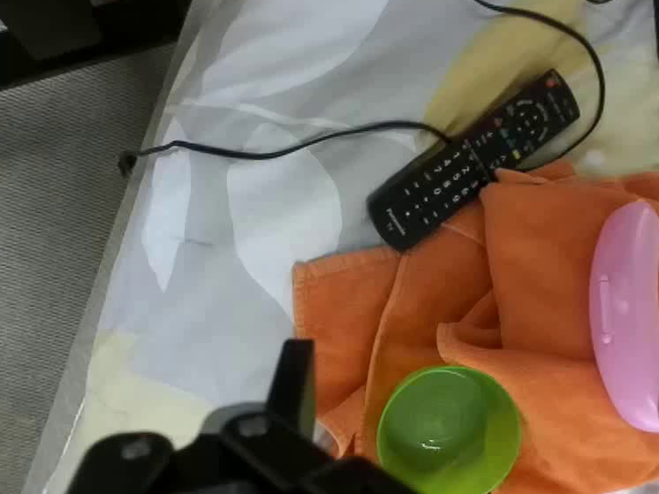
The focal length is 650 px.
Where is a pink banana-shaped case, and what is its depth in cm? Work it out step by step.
Pixel: (628, 315)
Endpoints: (623, 206), (632, 427)
Span in pixels = √((632 − 623)² + (427 − 206)²) = 221 px
True span ≈ 17.5 cm
Depth = focal length × true span / span in pixels = 650 × 17.5 / 221 = 51.5 cm
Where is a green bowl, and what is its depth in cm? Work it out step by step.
Pixel: (450, 436)
Endpoints: (393, 392), (509, 473)
Span in pixels = √((509 − 393)² + (473 − 392)²) = 141 px
True span ≈ 11.5 cm
Depth = focal length × true span / span in pixels = 650 × 11.5 / 141 = 53.0 cm
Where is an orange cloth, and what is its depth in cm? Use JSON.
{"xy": [537, 266], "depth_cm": 52.2}
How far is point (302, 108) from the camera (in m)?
0.513
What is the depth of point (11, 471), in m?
1.129
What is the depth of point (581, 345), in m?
0.508
